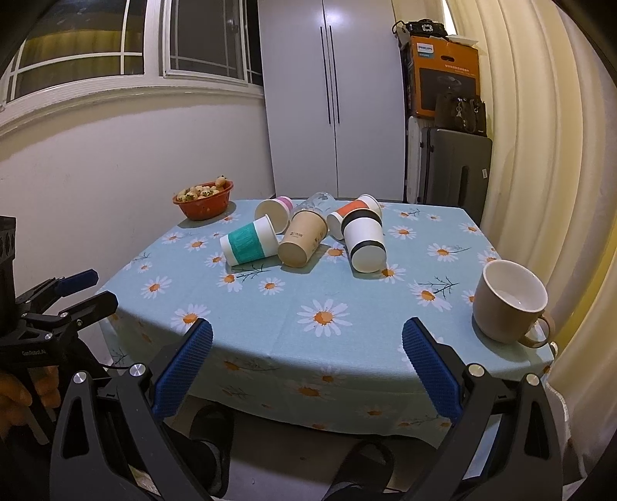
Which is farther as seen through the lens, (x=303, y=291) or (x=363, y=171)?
(x=363, y=171)

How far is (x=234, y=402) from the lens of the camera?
0.369 metres

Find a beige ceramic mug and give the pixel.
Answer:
(509,301)

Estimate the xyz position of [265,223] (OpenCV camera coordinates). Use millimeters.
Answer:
(-64, -53, 379)

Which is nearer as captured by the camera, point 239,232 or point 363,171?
point 239,232

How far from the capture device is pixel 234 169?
1.324 metres

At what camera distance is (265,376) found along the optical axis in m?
0.263

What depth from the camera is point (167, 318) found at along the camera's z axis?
0.294m

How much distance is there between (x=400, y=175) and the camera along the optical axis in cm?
155.6

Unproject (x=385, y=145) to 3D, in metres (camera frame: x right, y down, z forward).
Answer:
(0.559, -0.775, 1.473)

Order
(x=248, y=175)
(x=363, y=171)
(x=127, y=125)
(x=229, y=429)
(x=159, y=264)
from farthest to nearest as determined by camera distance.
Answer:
(x=363, y=171)
(x=248, y=175)
(x=127, y=125)
(x=229, y=429)
(x=159, y=264)

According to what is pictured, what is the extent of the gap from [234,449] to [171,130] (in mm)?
1149

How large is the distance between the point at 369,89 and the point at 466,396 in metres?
1.744

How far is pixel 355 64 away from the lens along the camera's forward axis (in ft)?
3.926

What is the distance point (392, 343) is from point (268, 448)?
1.554 feet

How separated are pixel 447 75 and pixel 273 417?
167.5 cm

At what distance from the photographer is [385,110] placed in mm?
1334

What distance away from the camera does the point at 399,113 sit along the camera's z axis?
1.316 meters
